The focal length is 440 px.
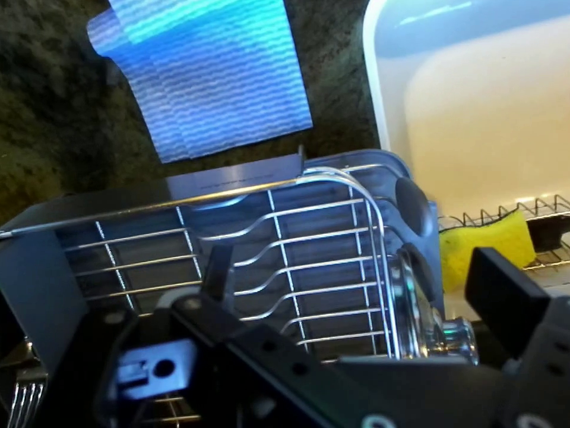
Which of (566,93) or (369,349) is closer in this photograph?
(369,349)

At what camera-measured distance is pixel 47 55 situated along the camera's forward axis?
41.2 cm

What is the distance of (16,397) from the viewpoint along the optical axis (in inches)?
14.41

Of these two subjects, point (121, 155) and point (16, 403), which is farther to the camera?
point (121, 155)

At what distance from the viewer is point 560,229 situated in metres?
0.54

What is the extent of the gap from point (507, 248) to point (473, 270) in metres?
0.41

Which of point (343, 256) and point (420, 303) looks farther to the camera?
point (343, 256)

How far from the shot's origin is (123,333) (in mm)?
99

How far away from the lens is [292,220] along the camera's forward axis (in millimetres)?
424

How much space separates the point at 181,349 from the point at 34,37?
0.41m

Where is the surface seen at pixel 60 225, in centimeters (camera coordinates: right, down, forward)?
(-18.4, 0.9, 34.9)

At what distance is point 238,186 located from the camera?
1.137ft

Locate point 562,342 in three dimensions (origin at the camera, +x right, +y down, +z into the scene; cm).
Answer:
(5.9, 2.7, 9.5)

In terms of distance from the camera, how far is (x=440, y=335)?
0.28 metres

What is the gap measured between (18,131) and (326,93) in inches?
12.58

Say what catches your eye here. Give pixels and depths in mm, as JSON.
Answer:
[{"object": "lid", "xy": [412, 303], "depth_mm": 273}]

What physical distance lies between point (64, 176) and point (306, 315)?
0.983ft

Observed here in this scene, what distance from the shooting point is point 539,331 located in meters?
0.10
